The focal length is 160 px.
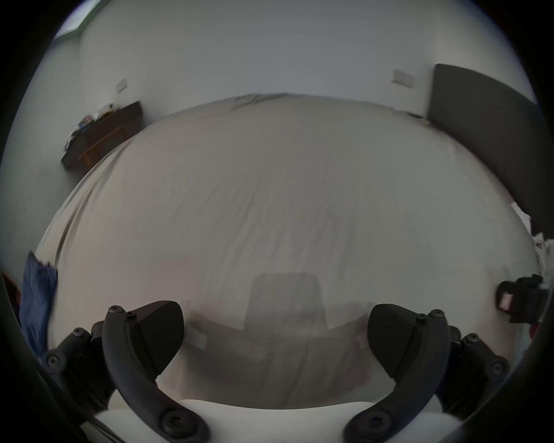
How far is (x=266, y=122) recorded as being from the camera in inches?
13.84

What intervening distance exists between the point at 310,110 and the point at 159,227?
1.734 feet

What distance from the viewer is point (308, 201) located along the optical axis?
6.17 inches

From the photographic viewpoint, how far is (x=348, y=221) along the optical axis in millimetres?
137

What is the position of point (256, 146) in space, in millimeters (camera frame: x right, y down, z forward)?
(-34, -126, 253)

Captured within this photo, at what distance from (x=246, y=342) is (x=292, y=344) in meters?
0.027

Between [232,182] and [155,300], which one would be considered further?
[232,182]

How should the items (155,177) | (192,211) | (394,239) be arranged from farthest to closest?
(155,177) > (192,211) > (394,239)

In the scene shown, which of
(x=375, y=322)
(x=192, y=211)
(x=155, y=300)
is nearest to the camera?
(x=375, y=322)

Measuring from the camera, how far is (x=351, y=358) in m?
0.064

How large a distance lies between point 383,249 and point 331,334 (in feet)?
0.262

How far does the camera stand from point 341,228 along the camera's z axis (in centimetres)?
13.3

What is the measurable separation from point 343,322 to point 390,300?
39 mm

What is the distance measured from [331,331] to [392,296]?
0.170 ft

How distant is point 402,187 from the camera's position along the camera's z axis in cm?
16.9

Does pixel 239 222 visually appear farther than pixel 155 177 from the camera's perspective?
No

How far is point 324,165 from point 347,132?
0.575ft

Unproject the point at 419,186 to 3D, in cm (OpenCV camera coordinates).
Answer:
(20.3, -5.2, 17.3)

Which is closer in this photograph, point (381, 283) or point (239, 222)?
point (381, 283)

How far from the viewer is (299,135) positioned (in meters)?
0.278

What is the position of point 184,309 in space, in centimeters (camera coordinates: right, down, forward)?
(-6.4, 6.0, 9.2)

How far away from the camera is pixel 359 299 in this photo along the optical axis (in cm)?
9.3

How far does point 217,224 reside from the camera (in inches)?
5.62
